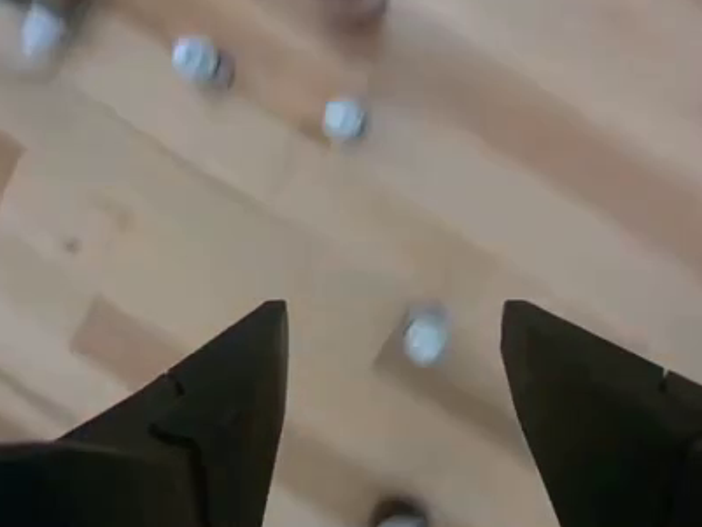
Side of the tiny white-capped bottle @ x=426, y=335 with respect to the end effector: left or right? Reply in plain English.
Horizontally, the tiny white-capped bottle @ x=426, y=335 is offset from the gripper to the right.
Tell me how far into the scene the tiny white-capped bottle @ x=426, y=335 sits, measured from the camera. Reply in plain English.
Seen from the camera, the tiny white-capped bottle @ x=426, y=335 lies at a depth of 28 cm.
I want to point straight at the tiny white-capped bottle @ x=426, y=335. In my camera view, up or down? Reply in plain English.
In this camera frame, the fingers aim at the tiny white-capped bottle @ x=426, y=335 once they move down.
